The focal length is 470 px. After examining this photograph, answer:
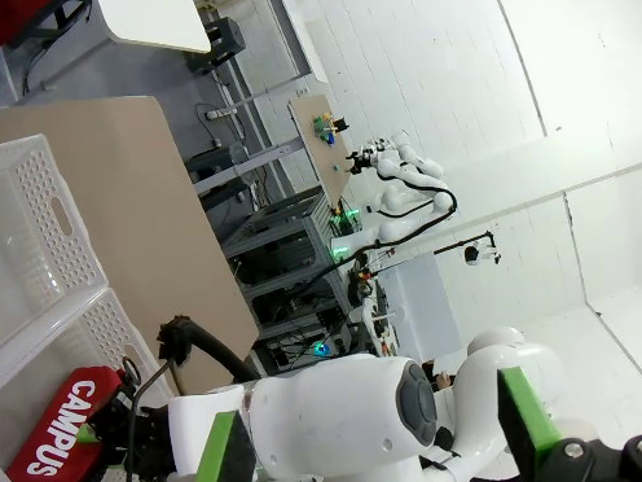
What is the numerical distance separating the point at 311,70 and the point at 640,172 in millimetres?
2976

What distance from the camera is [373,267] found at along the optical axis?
3122mm

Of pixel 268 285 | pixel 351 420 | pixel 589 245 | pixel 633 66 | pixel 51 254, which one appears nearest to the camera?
pixel 351 420

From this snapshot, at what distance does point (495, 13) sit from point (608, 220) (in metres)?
2.09

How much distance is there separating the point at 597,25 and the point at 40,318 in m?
4.23

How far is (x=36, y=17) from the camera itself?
1416mm

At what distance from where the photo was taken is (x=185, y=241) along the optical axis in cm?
91.7

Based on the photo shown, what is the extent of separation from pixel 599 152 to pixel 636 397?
2.10 metres

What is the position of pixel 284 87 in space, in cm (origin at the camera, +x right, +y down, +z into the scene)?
(-33.4, -133.8, 396.4)

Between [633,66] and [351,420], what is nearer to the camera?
[351,420]

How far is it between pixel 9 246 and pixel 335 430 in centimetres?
45.0

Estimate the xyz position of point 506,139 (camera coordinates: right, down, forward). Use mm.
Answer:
(1560, -879, 3718)

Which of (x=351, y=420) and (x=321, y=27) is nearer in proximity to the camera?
(x=351, y=420)

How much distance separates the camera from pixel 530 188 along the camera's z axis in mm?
3798

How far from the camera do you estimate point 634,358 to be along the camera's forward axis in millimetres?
2971

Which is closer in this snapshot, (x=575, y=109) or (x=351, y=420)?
(x=351, y=420)

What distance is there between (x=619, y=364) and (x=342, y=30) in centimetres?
351.1

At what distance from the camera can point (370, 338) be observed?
2636 millimetres

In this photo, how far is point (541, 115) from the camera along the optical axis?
3.57 meters

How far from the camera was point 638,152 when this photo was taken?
3.44m

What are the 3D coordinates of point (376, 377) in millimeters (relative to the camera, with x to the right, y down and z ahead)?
(39, 97, 324)

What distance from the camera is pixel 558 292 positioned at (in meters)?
4.00

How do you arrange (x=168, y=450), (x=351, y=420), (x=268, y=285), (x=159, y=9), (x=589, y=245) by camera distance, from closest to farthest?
(x=351, y=420)
(x=168, y=450)
(x=159, y=9)
(x=268, y=285)
(x=589, y=245)
